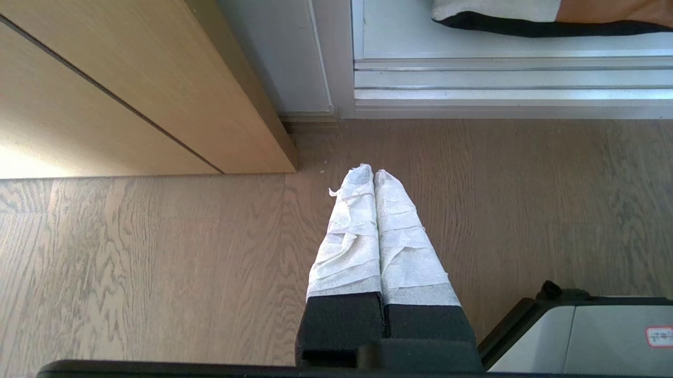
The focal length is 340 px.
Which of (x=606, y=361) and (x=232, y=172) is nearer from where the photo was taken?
(x=606, y=361)

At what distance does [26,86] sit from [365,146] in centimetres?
55.5

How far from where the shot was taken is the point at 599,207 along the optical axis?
0.70 m

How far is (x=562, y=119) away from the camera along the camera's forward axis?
0.75 metres

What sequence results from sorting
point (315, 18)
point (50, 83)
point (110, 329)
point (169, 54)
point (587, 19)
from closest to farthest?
1. point (169, 54)
2. point (50, 83)
3. point (315, 18)
4. point (587, 19)
5. point (110, 329)

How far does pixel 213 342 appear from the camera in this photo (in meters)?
0.68

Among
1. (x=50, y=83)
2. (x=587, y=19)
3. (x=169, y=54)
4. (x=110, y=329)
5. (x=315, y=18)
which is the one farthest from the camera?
(x=110, y=329)

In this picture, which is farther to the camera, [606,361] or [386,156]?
[386,156]

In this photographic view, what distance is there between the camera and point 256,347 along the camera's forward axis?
0.67 meters

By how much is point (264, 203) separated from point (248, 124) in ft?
0.93

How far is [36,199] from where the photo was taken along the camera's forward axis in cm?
76.9

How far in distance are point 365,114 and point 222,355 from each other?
57.4 cm

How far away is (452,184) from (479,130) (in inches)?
5.38

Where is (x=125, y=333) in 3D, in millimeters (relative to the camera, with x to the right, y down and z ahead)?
(-432, 285, 692)

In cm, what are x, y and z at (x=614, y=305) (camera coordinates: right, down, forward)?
(33.6, 13.7, 41.4)

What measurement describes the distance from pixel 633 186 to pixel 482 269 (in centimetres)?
36.3

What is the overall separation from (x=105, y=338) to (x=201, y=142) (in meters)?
0.48

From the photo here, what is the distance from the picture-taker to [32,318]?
0.72 m

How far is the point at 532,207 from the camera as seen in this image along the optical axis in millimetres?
709

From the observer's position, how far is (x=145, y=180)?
2.470 ft

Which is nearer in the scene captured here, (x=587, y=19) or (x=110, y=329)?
(x=587, y=19)

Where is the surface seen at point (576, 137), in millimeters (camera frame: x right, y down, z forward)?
(512, -120, 735)

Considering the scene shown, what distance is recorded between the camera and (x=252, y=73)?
420mm
